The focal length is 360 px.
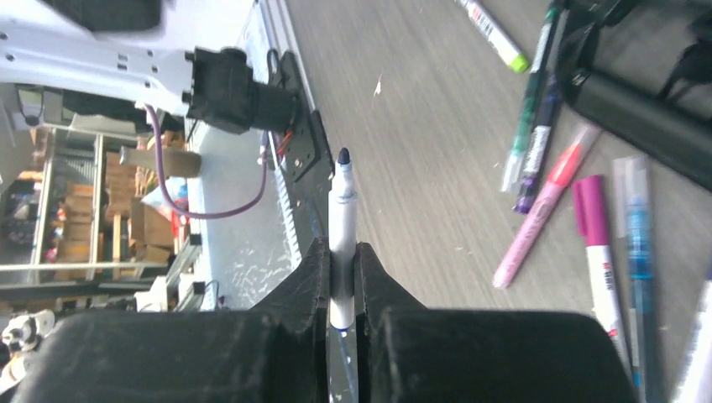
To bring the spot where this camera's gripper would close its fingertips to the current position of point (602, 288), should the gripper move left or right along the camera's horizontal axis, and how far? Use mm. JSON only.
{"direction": "right", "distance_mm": 143}

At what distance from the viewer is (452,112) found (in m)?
0.303

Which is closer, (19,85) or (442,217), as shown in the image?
(442,217)

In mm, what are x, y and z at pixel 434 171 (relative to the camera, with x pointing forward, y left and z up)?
(314, -72, 30)

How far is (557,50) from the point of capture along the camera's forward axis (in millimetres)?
213

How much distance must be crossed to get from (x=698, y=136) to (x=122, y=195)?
424.2 cm

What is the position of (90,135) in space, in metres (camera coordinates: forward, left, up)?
(3.784, 2.753, 0.741)

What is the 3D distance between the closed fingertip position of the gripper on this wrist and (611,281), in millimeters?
158

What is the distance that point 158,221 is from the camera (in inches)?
134.07

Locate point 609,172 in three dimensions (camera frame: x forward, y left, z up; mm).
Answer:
(209, -150, 19)

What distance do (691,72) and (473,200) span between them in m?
0.145

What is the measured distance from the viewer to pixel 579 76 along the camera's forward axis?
203 millimetres

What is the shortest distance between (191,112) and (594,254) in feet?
1.348

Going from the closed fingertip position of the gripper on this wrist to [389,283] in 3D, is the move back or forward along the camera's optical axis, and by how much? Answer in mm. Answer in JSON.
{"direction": "back", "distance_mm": 52}

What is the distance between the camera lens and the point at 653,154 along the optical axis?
0.182 metres

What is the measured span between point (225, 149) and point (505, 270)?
2.119ft

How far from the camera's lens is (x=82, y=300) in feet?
10.484

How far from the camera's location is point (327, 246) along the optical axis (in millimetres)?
134

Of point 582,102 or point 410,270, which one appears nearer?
point 582,102

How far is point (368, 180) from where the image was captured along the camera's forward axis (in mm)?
385

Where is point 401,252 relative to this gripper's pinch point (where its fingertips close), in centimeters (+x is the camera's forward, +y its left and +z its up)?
(18.9, -5.0, -2.5)

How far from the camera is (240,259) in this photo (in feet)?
2.097

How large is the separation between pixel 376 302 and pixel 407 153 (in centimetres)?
27.0

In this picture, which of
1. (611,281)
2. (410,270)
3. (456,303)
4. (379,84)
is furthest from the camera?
(379,84)

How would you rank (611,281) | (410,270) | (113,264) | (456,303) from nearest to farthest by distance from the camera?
1. (611,281)
2. (456,303)
3. (410,270)
4. (113,264)

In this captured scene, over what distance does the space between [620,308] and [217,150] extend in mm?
762

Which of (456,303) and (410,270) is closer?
(456,303)
